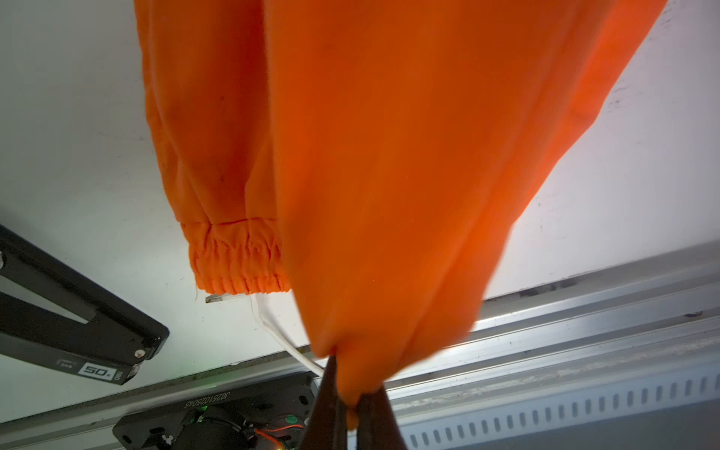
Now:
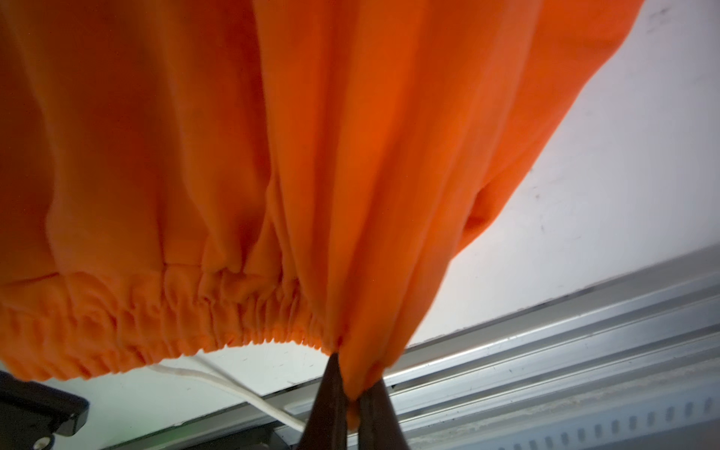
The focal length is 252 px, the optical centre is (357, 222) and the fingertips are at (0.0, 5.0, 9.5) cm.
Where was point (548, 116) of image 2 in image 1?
[551, 160]
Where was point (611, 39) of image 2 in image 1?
[591, 114]
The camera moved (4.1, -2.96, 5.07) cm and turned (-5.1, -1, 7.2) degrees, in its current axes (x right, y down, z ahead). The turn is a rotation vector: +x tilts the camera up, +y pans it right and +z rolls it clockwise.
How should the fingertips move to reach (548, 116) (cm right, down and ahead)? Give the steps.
Match in image 1: (551, 160)
Lens distortion: small
Without the rotation = (551, 160) rotated by (5.1, 1, -7.2) degrees = (553, 109)
Parallax in y = 109 - 116 = -7 px, too small to triangulate
Depth by eye ~ 8.8 cm
Right of the camera ~ 6.7 cm
Down from the camera ~ -3.5 cm
Offset = (right, down, depth) - fingertips = (6.7, -3.5, 8.8) - (0.0, 5.0, 9.5) = (6.7, -8.5, -0.7) cm
Would the fingertips close on that exact spot? no
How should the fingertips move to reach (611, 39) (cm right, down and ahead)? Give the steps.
Match in image 1: (591, 114)
Lens distortion: small, but non-square pixels can throw off triangulation
Depth by eye ~ 7.8 cm
Right of the camera ~ 7.9 cm
Down from the camera ~ -5.3 cm
Offset = (right, down, depth) - fingertips = (7.9, -5.3, 7.8) - (0.0, 5.0, 9.5) = (7.9, -10.3, -1.7) cm
Would the fingertips close on that exact spot? no
